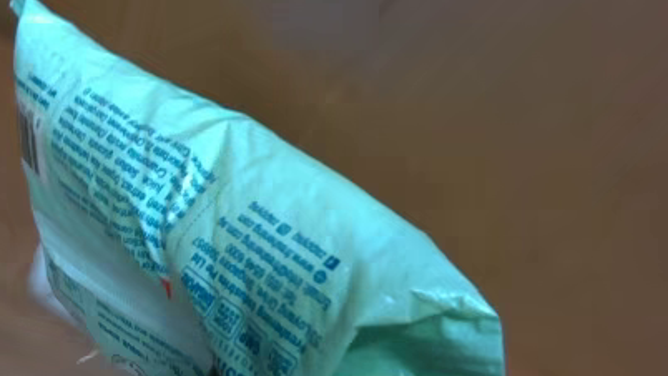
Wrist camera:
Does the point at (163, 4) lie farther from the camera than the point at (519, 375)? No
Is the camera more than 50 cm away from the point at (484, 112)? No
the point at (88, 207) further from lens than the point at (407, 137) No
Order the point at (570, 333) and the point at (404, 32) by distance to the camera: which is closest? Reply in plain English. Should be the point at (404, 32).
